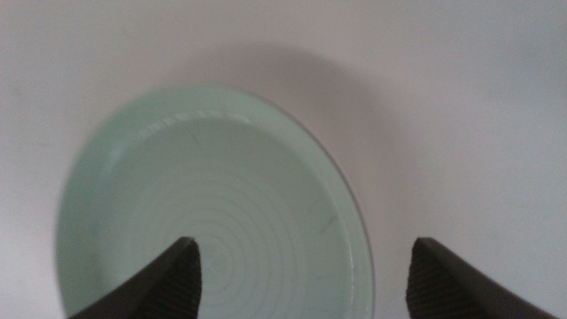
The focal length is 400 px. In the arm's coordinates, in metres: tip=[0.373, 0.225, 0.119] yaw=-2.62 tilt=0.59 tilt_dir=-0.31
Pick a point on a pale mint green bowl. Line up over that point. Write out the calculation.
Pale mint green bowl: at (201, 167)
Where the gripper would land: (370, 233)
Offset right in the image ≈ -0.089 m
Offset up in the image ≈ 0.033 m
Image right, in the arm's axes = (cos(yaw), sin(yaw)) = (cos(-2.62), sin(-2.62)) = (-0.867, -0.498)
Image up, in the arm's axes = (-sin(yaw), cos(yaw)) = (0.498, -0.867)
Move = offset right · image right + offset up · image up = -0.089 · (-0.867, -0.498) + 0.033 · (0.498, -0.867) = (0.094, 0.016) m
Goal = tip + move = (0.373, 0.225) + (0.094, 0.016) = (0.467, 0.241) m
Distance to move = √(0.094² + 0.016²) = 0.095 m
Lined up before moving (within 0.02 m)? 0.095 ≥ 0.02, so no
